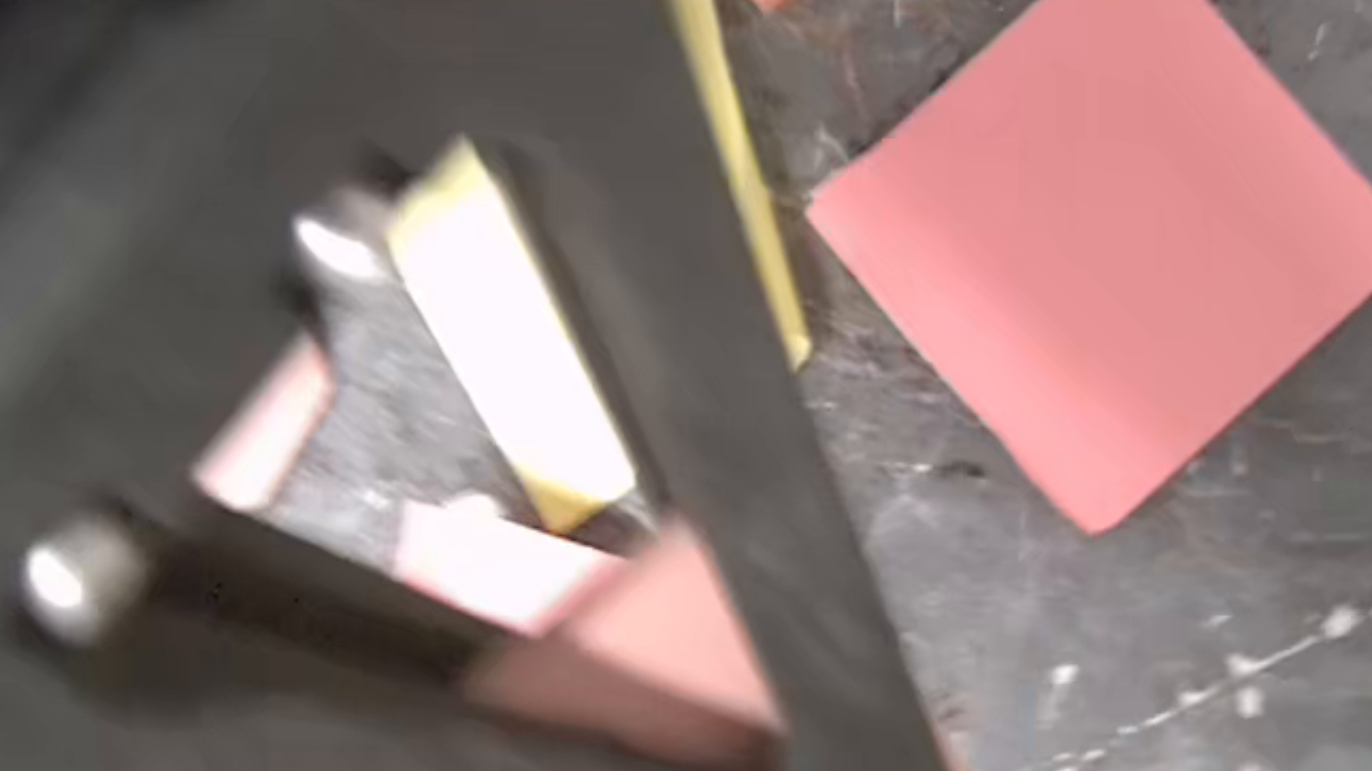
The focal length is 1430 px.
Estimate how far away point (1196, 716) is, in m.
0.254
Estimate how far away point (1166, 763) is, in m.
0.254
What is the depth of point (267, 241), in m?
0.068
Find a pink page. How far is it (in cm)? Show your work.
Position in the image: (1104, 224)
Edge pixels: (944, 379), (1280, 83)
Size in pixels = sqrt((1280 - 944)**2 + (379 - 83)**2) = 448 px
True size ~ 7.6 cm
Distance from the camera = focal length * true size / size in pixels = 1430 * 7.6 / 448 = 24.3 cm
